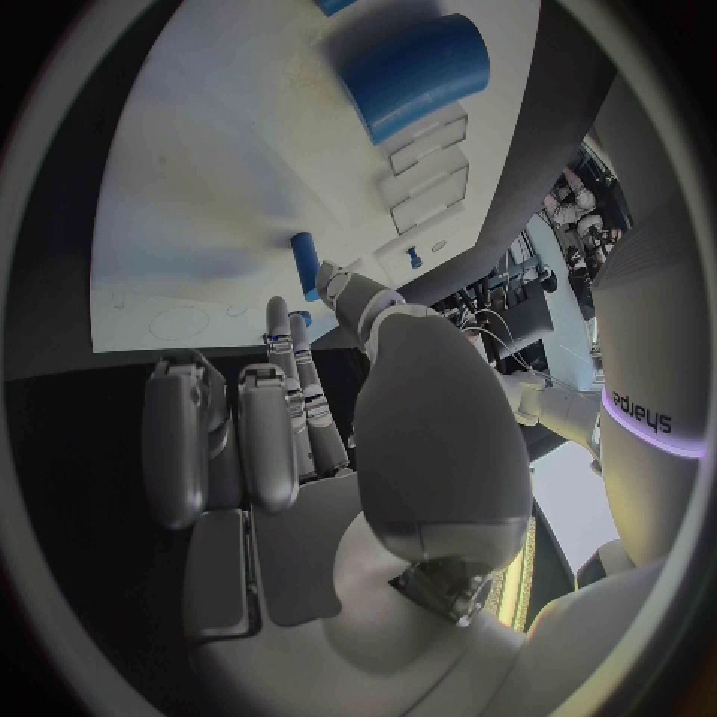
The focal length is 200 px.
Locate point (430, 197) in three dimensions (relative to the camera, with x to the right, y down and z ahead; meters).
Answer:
(0.061, -0.100, 0.132)

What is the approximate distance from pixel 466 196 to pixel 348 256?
0.139 meters

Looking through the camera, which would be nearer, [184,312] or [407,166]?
[407,166]

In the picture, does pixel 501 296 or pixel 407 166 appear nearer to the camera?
pixel 407 166

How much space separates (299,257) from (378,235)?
0.097 m

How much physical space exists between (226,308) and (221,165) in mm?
141

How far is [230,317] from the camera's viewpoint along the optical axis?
205mm

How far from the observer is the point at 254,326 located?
25.1 centimetres

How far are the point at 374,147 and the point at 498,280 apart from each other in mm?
1549

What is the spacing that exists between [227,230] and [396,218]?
12.2 centimetres

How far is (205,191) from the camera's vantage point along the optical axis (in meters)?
0.075

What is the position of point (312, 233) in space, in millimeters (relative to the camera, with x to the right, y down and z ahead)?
(-32, -80, 149)

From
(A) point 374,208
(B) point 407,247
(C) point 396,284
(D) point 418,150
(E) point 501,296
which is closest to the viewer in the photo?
(D) point 418,150

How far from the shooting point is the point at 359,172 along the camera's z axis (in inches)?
4.43

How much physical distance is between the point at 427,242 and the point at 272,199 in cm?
18.8

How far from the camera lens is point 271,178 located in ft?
0.296

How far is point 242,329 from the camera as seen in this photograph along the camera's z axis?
0.243 m

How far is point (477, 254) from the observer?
37.7 centimetres

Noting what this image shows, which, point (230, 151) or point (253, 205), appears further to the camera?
point (253, 205)

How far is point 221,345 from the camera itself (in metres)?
0.253

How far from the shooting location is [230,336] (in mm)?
245

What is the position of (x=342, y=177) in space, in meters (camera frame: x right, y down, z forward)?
(-0.007, -0.094, 0.112)

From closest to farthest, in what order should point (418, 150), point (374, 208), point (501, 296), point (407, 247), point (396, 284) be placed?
1. point (418, 150)
2. point (374, 208)
3. point (407, 247)
4. point (396, 284)
5. point (501, 296)
